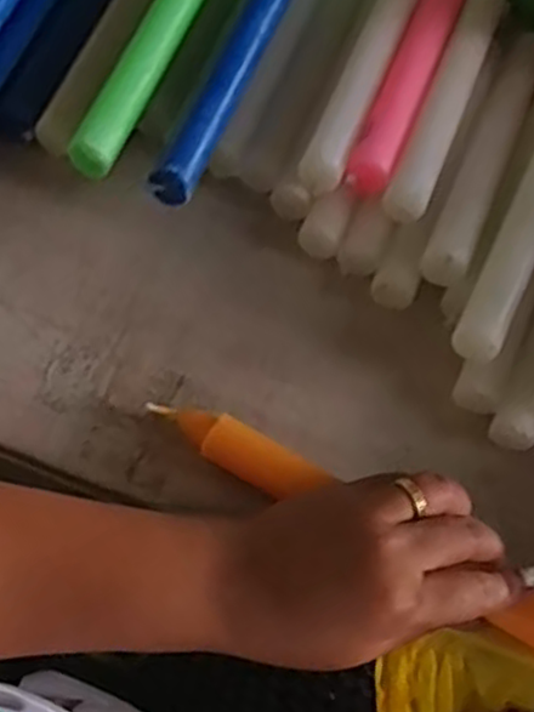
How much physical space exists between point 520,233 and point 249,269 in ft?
0.443

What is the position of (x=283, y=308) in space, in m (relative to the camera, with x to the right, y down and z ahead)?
(0.007, -0.021, 0.440)

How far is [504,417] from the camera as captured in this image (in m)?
0.403

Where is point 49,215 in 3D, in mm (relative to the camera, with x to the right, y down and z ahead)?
(-118, -71, 455)

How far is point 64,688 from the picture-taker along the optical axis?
388mm

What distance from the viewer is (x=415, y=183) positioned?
45.1cm

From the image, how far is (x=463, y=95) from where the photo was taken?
489 millimetres

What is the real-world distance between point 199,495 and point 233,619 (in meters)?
0.081

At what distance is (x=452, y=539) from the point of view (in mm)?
322

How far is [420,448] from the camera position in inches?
15.97

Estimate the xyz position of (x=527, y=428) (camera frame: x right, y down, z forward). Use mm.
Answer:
(122, 37, 395)

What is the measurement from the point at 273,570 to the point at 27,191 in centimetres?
26.3

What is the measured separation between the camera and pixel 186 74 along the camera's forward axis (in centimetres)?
49.5

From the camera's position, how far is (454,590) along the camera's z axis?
1.016ft

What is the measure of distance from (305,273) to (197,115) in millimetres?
94

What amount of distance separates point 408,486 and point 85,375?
17.1 cm

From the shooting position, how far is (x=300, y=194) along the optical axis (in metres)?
0.457
